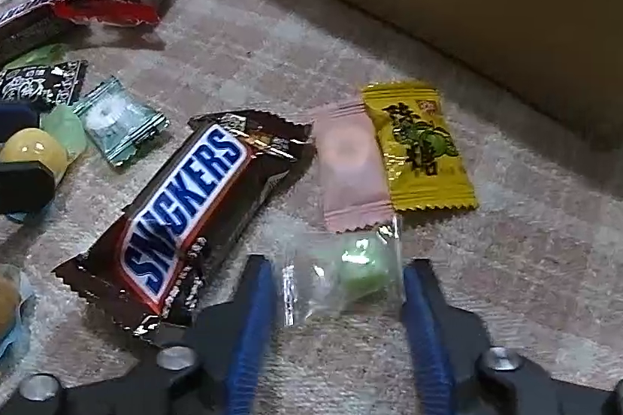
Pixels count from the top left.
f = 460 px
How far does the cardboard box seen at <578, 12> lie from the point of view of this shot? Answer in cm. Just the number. 12.0
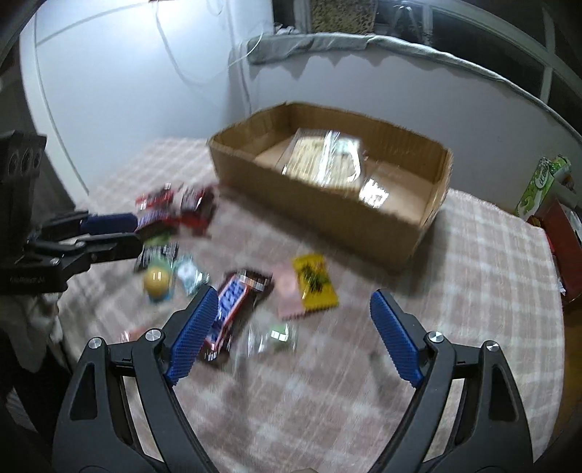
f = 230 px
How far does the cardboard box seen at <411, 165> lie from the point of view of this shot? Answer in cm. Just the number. 26.0
